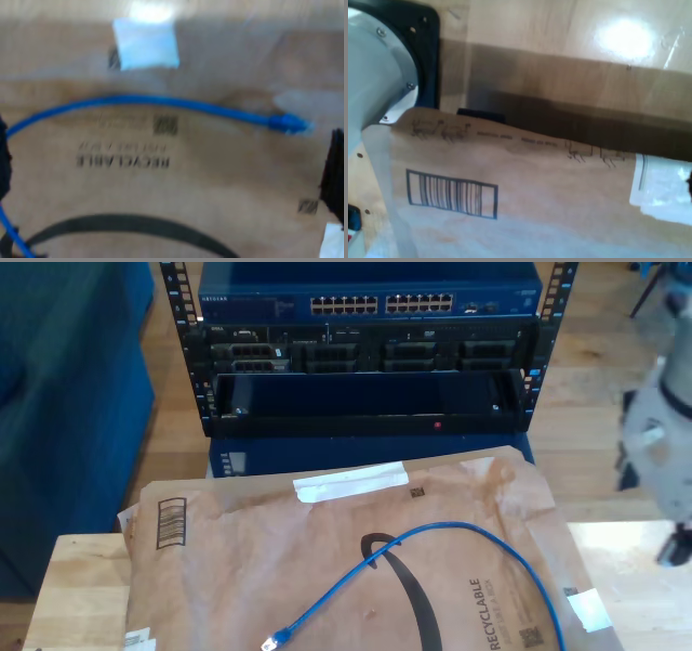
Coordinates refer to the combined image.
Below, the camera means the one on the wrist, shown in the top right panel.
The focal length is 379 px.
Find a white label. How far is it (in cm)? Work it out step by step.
Position in the image: (664, 187)
Opposite edges: (667, 221), (677, 160)
Apparent span = √((677 − 667)² + (221 − 160)²) = 62 px
Real span ≈ 4.6 cm
Depth = focal length × real span ÷ apparent span = 379 × 4.6 ÷ 62 = 28.1 cm
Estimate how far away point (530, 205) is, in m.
0.295
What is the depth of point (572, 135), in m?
0.375
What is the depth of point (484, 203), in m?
0.304
